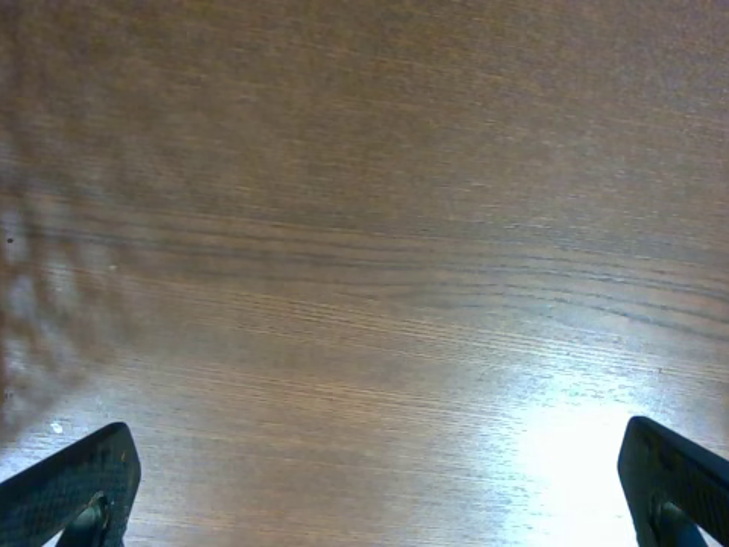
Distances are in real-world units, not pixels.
[INFO] distance from the spot at pixel (439,339) to the spot at pixel (287,105): 0.143 m
[INFO] the spot at pixel (287,105) distance to camera: 0.232 m
[INFO] Distance (the spot at pixel (37,512), the spot at pixel (530,237)): 0.229 m
[INFO] measured depth of the spot at pixel (439,339): 0.269 m
[INFO] the spot at pixel (430,392) depth: 0.280 m
